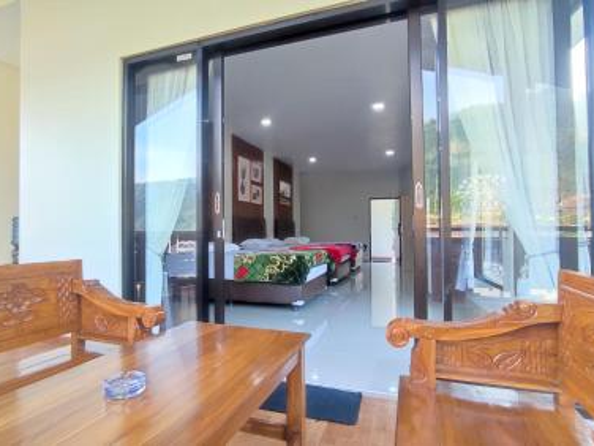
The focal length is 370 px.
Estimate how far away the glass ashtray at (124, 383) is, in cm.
100.5
